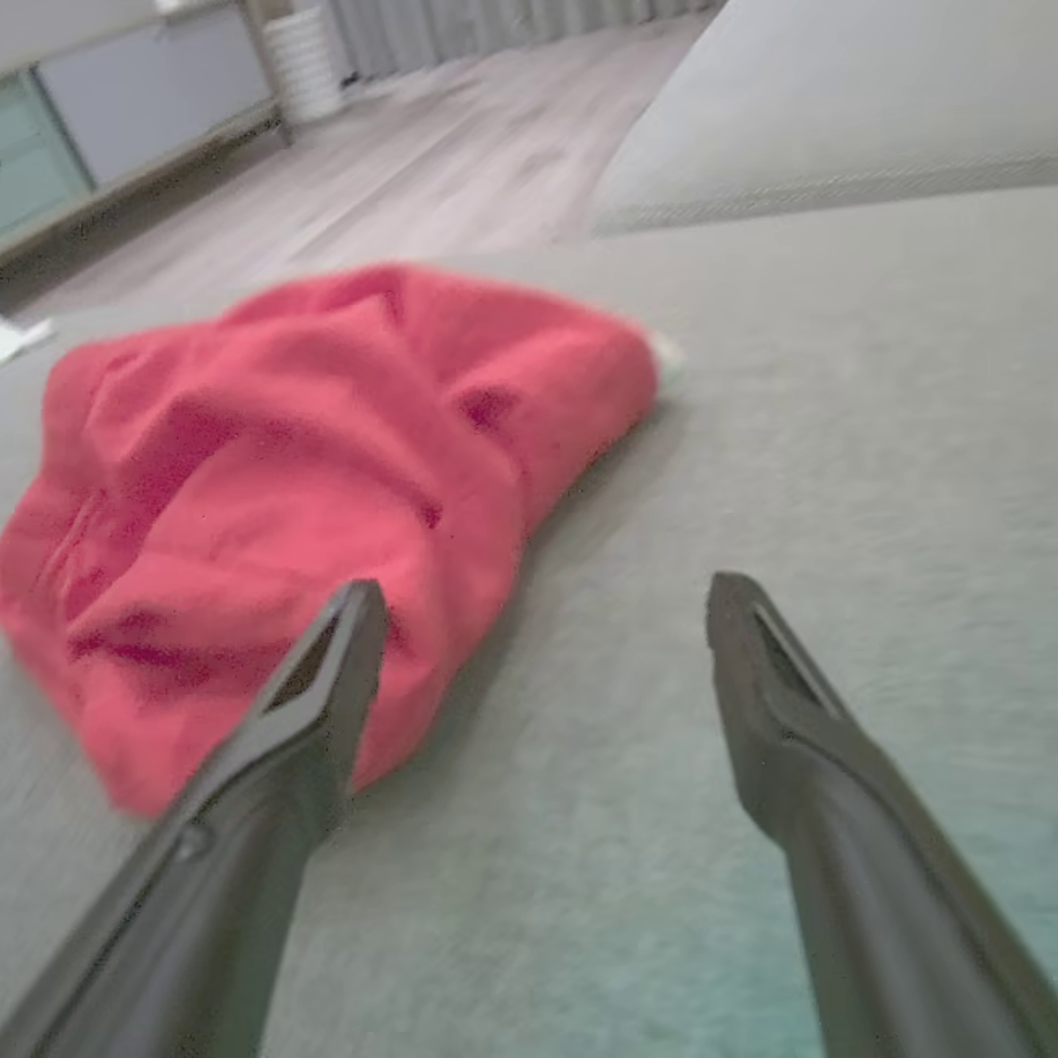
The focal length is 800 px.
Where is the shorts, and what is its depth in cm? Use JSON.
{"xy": [275, 490], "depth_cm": 16.8}
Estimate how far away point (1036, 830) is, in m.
0.127
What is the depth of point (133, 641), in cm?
17.5
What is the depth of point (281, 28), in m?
2.874
